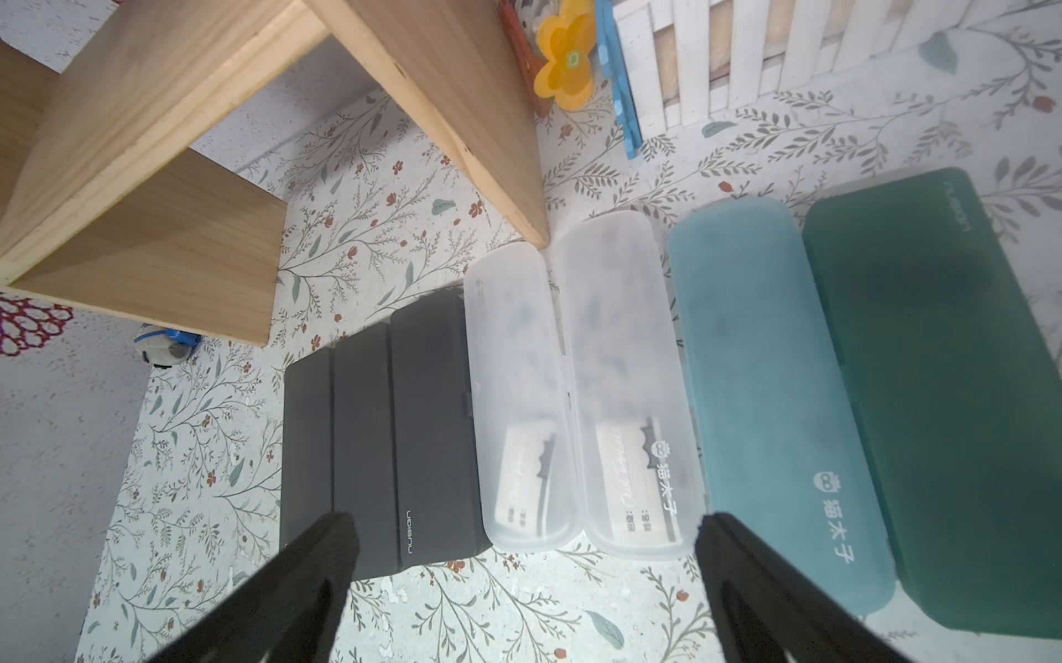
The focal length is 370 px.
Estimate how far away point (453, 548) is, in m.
0.273
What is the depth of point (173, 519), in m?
0.460
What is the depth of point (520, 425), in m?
0.290
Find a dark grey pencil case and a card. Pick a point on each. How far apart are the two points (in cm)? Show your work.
Dark grey pencil case: at (430, 413), depth: about 31.3 cm
Card: at (638, 476), depth: about 24.4 cm
Offset in the image plane: about 15.6 cm
Depth offset = 31.3 - 24.4 = 6.9 cm
Distance = sqrt(offset in the image plane^2 + depth offset^2) = sqrt(15.6^2 + 6.9^2) = 17.1 cm
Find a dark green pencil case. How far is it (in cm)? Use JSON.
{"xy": [948, 373], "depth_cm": 17.8}
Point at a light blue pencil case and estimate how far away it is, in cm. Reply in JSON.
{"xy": [765, 373], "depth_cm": 22.3}
